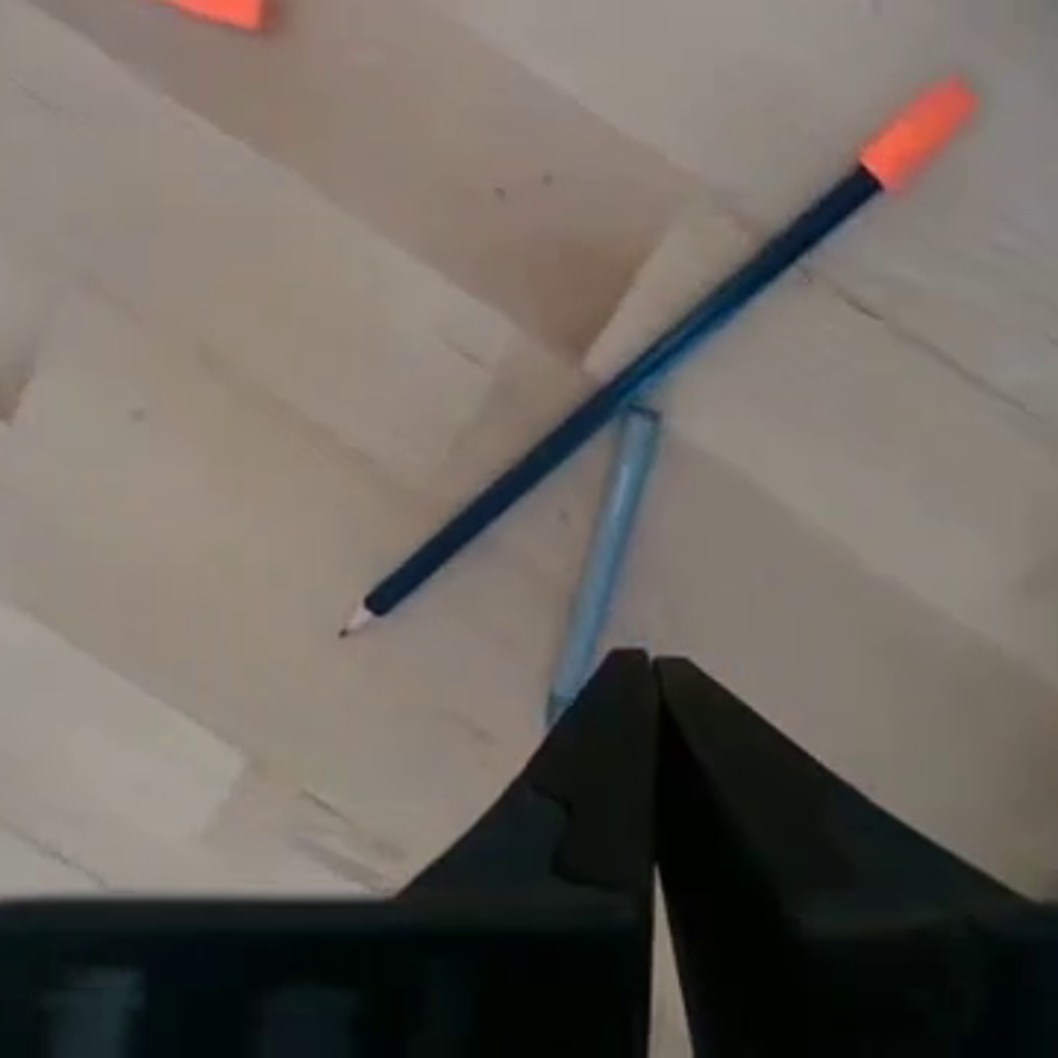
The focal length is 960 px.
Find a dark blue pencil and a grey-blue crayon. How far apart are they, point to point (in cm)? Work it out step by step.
Dark blue pencil: pixel (921, 127), depth ≈ 19.3 cm
Grey-blue crayon: pixel (642, 424), depth ≈ 22.1 cm
Gap in the image plane ≈ 8.0 cm
Depth gap = 22.1 − 19.3 = 2.8 cm
Straight-line distance = √(gap in the image plane² + depth gap²) = √(8.0² + 2.8²) = 8.5 cm
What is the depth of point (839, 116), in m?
0.196
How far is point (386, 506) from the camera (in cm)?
23.9
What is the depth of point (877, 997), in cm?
4.9
